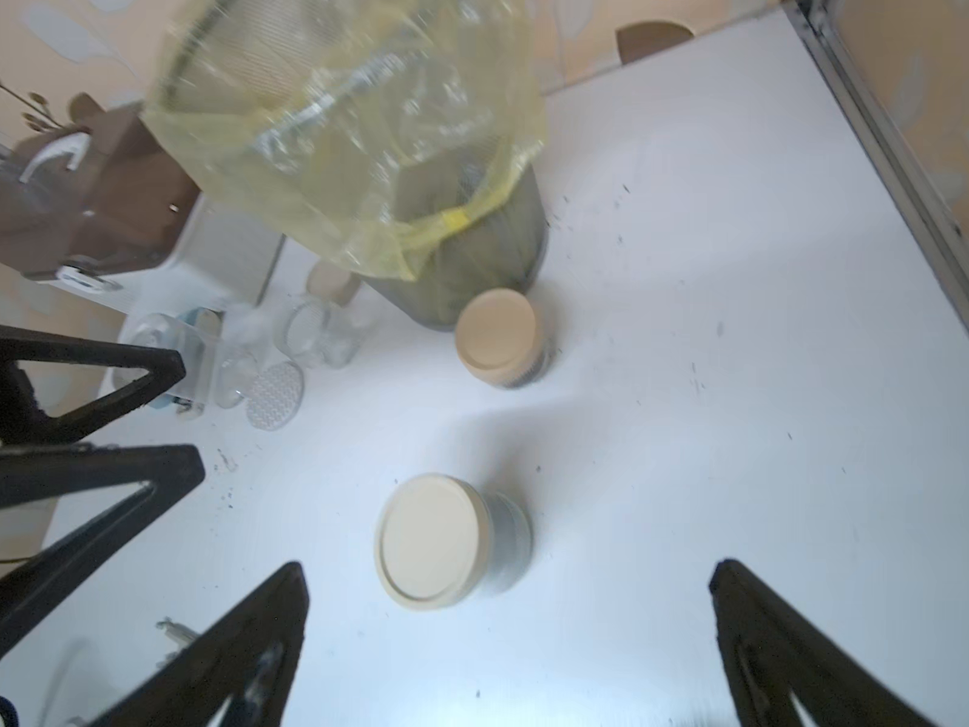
[request] Left or right of the claw is the round beige lid at (432,536)?
(1) left
(2) right
[reply] 1
[request] The round beige lid at (432,536): how far in front of the fingers, along the direction the hand points?
(1) 5.3 in
(2) 11.2 in
(3) 2.5 in
[reply] 1
